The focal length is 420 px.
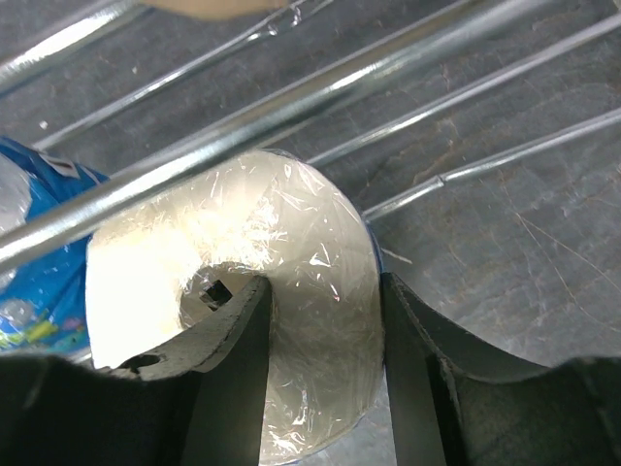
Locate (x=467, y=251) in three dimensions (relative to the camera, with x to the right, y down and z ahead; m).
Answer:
(0.102, 0.012, 0.267)

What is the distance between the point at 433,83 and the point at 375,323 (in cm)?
22.0

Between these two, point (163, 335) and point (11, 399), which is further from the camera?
point (163, 335)

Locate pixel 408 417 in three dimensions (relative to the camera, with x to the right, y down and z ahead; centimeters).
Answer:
(2.1, 3.9, 8.6)

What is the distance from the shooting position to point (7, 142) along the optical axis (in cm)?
18.8

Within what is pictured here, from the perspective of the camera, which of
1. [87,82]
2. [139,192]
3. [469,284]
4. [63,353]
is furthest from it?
[87,82]

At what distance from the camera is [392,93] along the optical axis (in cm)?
30.0

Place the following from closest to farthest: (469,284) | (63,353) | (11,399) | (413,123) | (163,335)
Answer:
(11,399)
(163,335)
(63,353)
(469,284)
(413,123)

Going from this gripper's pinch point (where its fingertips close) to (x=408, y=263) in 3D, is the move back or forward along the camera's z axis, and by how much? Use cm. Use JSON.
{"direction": "forward", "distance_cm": 12.6}

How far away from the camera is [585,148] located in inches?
10.18

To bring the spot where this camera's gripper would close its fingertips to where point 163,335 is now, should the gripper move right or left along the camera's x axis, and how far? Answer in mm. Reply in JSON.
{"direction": "left", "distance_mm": 57}

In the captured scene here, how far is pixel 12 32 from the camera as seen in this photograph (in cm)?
41.6

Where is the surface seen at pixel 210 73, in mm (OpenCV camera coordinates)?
(-81, -130, 346)

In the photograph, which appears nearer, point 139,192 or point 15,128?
point 139,192

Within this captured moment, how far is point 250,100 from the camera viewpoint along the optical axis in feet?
1.086

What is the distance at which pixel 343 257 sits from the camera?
0.136 m

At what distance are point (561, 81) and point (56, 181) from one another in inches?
11.95

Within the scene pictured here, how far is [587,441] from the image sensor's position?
3.2 centimetres

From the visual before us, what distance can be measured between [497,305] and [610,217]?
0.088 metres

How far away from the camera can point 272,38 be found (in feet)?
1.105

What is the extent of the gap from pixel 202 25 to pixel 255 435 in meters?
0.349

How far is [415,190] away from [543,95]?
0.113 m

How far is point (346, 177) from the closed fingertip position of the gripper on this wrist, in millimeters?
161

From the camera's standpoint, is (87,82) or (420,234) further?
(87,82)

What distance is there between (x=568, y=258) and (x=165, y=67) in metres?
0.340

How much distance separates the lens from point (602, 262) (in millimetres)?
244

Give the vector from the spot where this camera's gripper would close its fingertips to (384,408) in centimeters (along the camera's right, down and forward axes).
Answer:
(4.1, 9.3, 11.3)
